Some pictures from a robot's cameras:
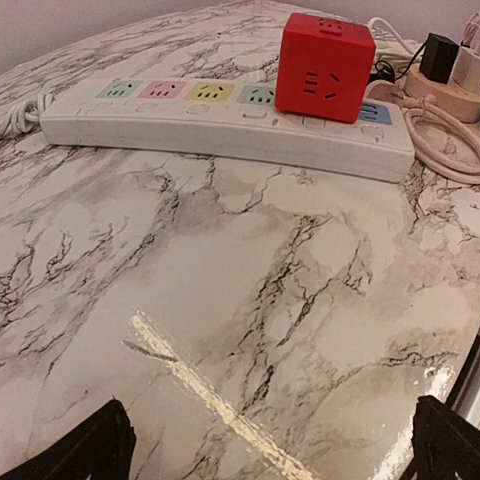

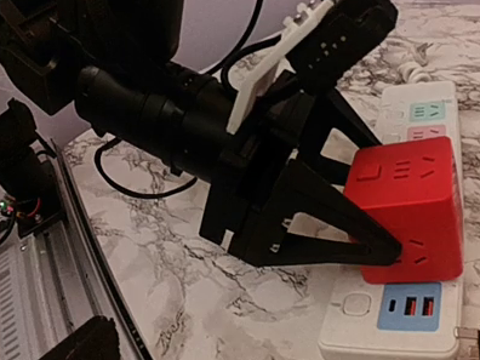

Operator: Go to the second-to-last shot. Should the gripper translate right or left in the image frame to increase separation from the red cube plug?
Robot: left
